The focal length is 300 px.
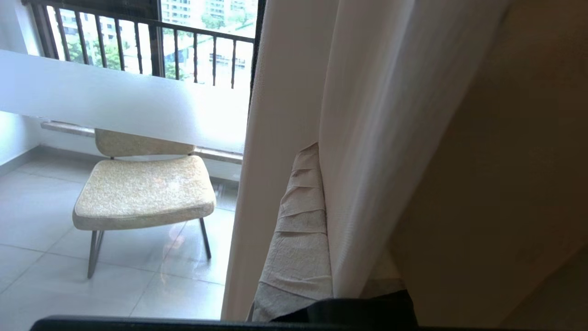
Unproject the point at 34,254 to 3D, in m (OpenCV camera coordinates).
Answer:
(-1.355, 0.438, 1.518)

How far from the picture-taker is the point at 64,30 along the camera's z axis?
6.096 feet

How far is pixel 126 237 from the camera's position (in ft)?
5.505

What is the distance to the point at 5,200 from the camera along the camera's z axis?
178.6cm

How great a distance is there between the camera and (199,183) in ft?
5.167

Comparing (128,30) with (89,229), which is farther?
(128,30)

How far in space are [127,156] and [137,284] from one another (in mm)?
713

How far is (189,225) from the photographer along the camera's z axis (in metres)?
1.825

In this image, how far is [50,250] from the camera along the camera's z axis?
5.089 feet

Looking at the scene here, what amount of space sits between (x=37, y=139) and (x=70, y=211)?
0.796 meters

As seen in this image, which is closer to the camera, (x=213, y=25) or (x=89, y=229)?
(x=89, y=229)

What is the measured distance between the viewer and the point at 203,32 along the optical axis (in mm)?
1799

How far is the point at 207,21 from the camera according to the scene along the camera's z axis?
1794mm

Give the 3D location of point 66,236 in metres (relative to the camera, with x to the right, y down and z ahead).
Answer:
(-1.280, 0.373, 1.632)

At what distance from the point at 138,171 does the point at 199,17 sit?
98.7 centimetres

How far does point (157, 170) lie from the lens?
1655mm

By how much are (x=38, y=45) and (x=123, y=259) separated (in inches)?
60.06

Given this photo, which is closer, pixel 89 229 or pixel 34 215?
pixel 89 229

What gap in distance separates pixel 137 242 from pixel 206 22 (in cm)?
135.5

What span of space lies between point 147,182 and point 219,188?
0.571 m

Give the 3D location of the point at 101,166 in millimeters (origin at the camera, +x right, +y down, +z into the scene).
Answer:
(-1050, -15, 1576)
